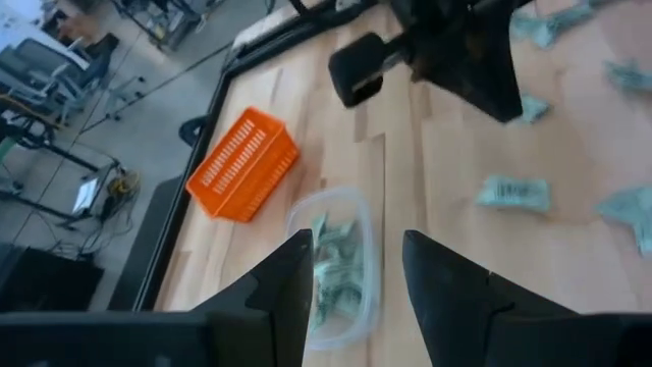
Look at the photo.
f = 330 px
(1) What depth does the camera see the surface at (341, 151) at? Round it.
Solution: 42 cm.
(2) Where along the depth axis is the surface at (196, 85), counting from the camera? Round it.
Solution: 337 cm.
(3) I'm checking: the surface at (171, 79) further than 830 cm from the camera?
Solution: Nope.
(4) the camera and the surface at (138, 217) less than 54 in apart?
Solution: Nope.
